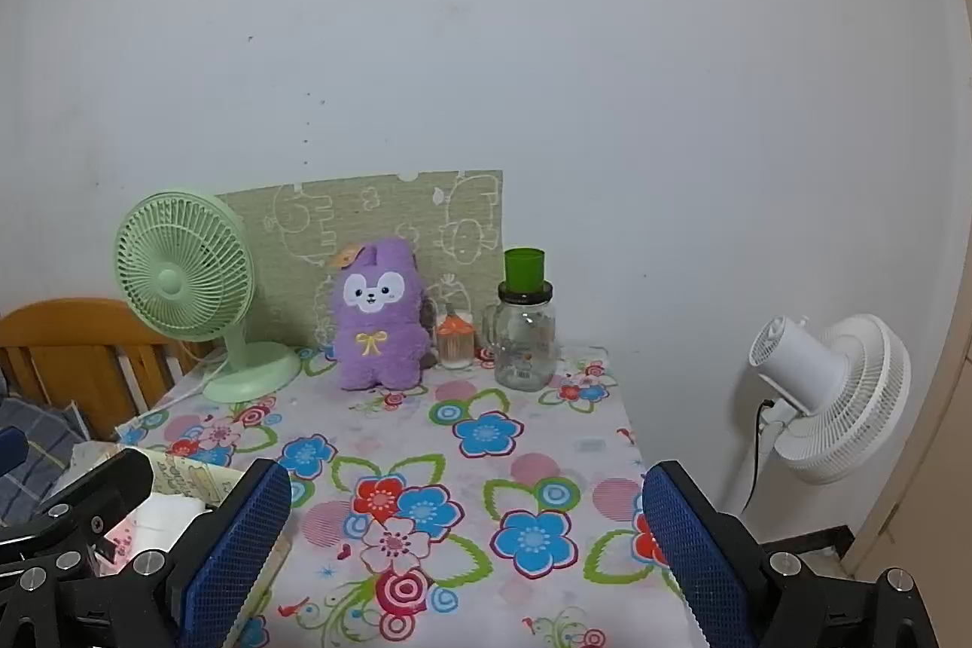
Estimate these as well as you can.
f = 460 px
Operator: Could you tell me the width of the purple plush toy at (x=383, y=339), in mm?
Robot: About 124 millimeters, judging by the image.
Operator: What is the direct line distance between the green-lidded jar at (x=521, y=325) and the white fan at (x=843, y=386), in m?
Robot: Straight line: 0.51 meters.
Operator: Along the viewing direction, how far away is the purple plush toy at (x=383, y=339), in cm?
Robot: About 63 centimeters from the camera.
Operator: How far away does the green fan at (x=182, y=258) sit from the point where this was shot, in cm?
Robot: The camera is 50 centimeters from the green fan at (x=182, y=258).
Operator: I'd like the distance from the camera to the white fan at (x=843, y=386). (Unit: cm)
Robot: It's roughly 52 centimeters from the lens.
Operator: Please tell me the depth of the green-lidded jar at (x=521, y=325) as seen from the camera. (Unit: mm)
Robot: 597 millimeters.
